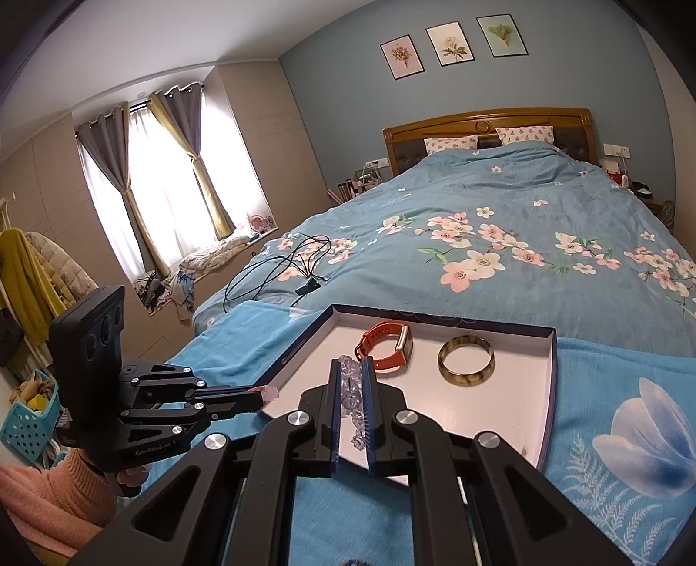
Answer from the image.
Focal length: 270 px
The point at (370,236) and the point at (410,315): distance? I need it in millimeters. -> approx. 640 millimeters
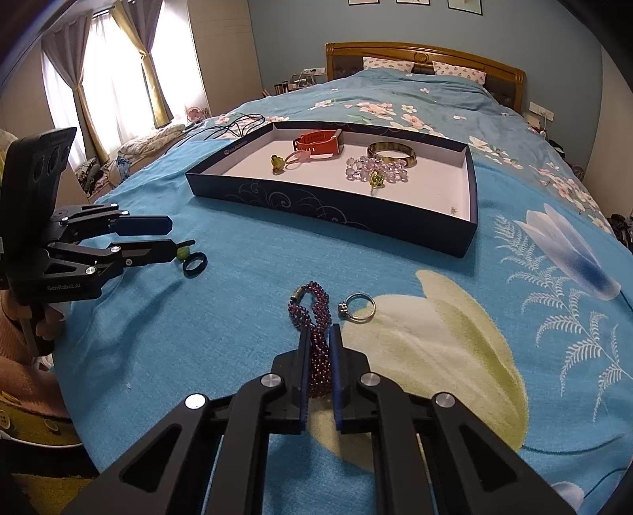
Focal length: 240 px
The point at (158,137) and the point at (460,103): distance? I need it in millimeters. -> approx. 2380 millimeters
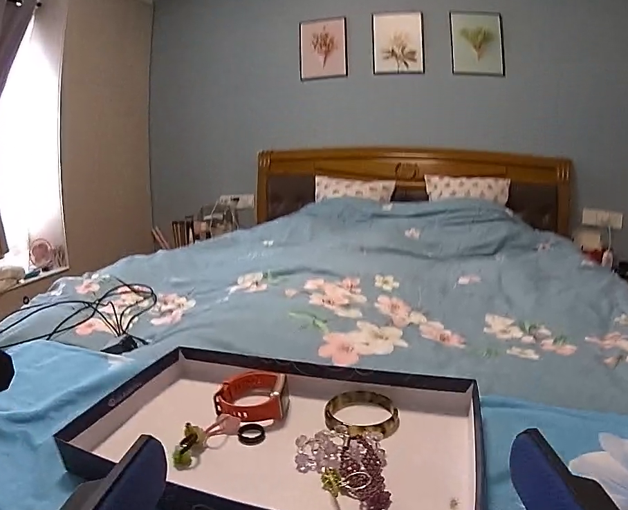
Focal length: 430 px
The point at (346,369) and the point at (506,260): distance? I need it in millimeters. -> approx. 1200 millimeters
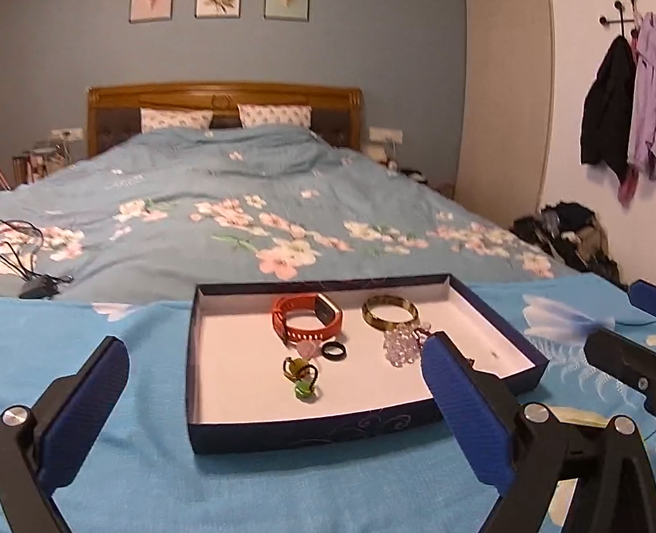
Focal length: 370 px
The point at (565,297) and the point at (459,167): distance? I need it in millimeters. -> approx. 2442 millimeters
